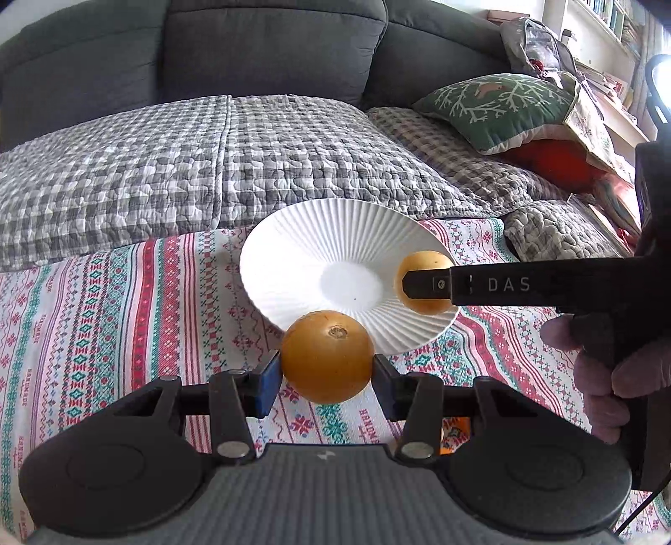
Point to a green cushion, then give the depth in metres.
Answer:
(503, 105), 0.437 metres

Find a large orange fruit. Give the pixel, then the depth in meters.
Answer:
[327,356], 0.133 meters

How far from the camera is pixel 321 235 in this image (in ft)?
1.098

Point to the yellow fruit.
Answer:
(424, 264)

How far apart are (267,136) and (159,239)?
0.233m

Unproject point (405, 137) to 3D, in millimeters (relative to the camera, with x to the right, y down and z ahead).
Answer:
(174, -328, 616)

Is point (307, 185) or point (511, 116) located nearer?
point (307, 185)

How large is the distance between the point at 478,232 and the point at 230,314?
32.6 centimetres

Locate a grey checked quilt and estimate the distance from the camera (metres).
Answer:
(210,159), 0.347 metres

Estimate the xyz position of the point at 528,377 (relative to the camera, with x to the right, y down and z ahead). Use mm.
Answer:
(199, 89, 251)

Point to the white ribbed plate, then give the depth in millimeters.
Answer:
[315, 252], 324 millimeters

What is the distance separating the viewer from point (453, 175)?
48.4 cm

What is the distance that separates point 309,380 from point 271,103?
2.236ft

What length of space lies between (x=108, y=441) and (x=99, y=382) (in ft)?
0.682

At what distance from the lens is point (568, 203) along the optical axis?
0.416 m

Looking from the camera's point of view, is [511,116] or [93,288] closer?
[93,288]

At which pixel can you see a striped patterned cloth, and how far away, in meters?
[105, 315], 0.246 meters

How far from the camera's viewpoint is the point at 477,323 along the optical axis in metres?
0.282

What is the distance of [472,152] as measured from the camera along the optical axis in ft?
1.702

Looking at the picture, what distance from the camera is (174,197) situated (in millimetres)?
316

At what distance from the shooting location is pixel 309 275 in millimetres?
307

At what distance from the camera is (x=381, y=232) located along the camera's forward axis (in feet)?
1.124

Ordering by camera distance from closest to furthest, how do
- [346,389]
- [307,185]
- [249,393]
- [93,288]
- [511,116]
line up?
1. [249,393]
2. [346,389]
3. [93,288]
4. [307,185]
5. [511,116]
